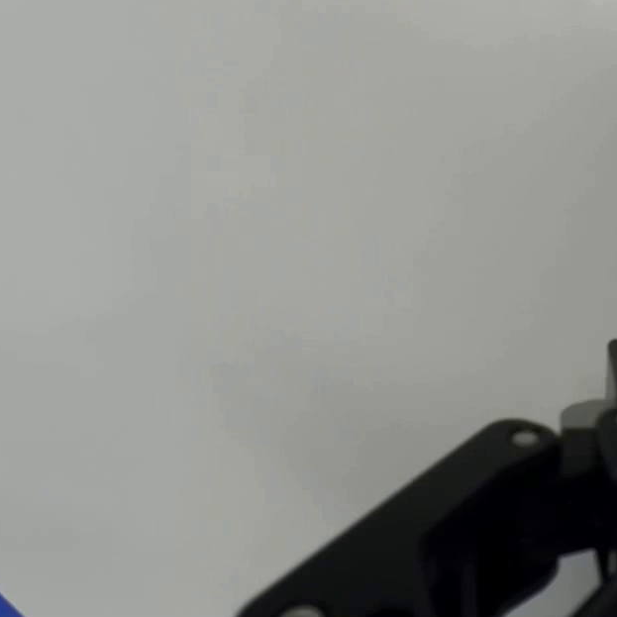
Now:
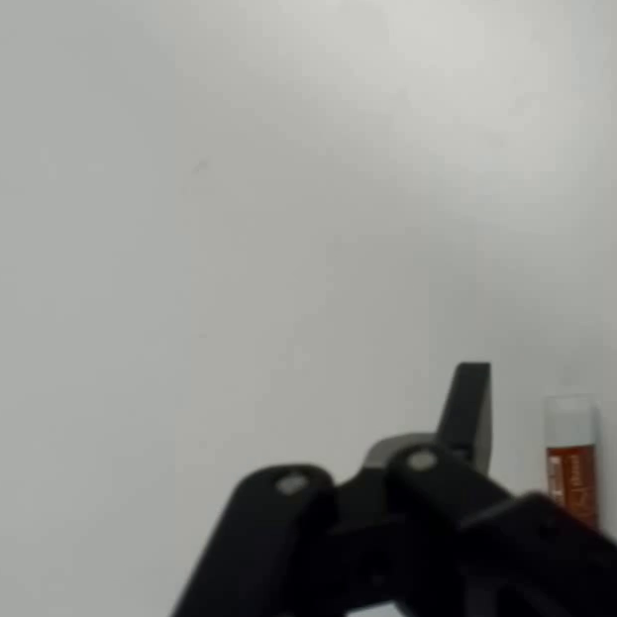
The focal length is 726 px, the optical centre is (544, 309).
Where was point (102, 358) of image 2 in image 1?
[129, 128]
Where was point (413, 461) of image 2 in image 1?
on the gripper
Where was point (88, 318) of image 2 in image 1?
[109, 79]
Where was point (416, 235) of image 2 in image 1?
out of view
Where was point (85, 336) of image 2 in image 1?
[108, 101]
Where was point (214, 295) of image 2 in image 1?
[252, 61]
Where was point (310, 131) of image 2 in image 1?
out of view
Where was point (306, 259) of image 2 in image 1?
[360, 22]
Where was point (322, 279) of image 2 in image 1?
[379, 49]
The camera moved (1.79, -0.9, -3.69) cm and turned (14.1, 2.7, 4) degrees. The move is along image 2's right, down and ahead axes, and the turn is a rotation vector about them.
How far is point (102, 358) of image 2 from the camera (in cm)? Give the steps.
Same point in image 1: (129, 128)
Lens distortion: small
Corrected for the turn = (129, 128) rotated by (-14.1, -2.7, -4) degrees = (88, 338)
Disparity in y = 338 - 358 = -20 px
Pixels from centre = 338 - 309 = 29 px
Depth = (focal length · move down - pixels from centre · move ahead) / disparity = (726 · (-0.9) - 29 · (-3.69)) / (-20) = (-653.4 - (-107.01)) / (-20) = -546.39 / (-20) = 27.3 cm
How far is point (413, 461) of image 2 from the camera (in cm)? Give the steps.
Same point in image 1: it moves with the camera, so can't triangulate
Estimated depth ≈ 11.4 cm
